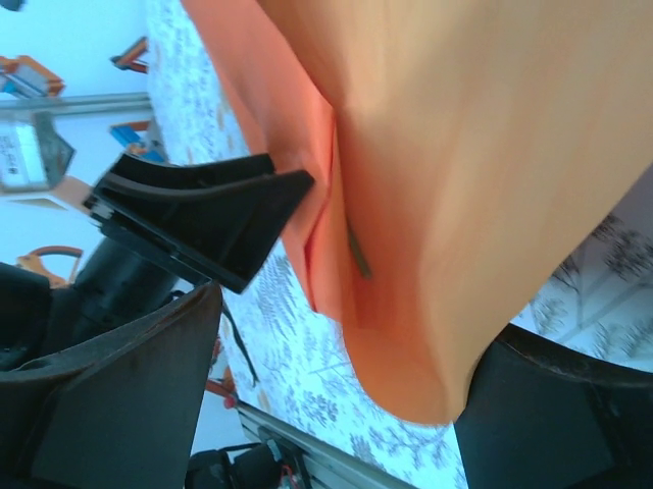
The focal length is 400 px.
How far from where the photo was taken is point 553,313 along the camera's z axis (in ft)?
0.48

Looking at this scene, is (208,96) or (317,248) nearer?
(317,248)

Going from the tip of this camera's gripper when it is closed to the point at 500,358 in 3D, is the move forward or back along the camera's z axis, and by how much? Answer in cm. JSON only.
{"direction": "back", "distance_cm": 6.1}

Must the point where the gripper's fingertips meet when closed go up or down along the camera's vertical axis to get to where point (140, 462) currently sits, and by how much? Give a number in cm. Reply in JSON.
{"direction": "down", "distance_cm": 2.9}

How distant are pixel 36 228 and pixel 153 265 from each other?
73.7 centimetres

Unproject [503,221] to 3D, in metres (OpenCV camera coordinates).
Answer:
(0.065, -0.008, 0.148)

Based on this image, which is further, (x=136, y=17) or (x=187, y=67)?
(x=136, y=17)

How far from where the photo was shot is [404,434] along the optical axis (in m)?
0.26

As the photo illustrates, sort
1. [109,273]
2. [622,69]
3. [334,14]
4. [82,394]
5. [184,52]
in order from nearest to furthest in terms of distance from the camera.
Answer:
[82,394], [622,69], [334,14], [109,273], [184,52]

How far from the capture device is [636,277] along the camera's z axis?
0.395ft

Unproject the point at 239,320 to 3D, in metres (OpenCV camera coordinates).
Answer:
(-0.140, 0.121, 0.627)

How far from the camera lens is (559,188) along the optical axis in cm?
13.0

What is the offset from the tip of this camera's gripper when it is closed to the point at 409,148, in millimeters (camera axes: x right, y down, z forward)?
(40, -64, 41)

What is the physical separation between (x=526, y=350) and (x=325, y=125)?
178 mm

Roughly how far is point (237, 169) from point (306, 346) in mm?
182

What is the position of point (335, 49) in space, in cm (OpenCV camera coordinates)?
(0.4, -10.8, 22.3)

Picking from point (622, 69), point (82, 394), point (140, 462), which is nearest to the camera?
point (82, 394)

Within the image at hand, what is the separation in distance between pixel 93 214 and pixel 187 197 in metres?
0.06

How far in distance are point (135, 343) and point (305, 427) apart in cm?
41.3

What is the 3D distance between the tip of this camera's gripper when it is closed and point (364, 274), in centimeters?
10.7

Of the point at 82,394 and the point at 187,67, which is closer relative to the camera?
the point at 82,394

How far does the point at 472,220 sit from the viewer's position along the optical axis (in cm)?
16.3

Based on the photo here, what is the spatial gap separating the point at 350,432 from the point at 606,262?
278mm

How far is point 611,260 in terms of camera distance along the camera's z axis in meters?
0.12

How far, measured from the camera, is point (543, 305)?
151 millimetres

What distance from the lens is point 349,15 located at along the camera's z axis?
0.681 ft

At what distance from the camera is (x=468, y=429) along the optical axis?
4.23 inches
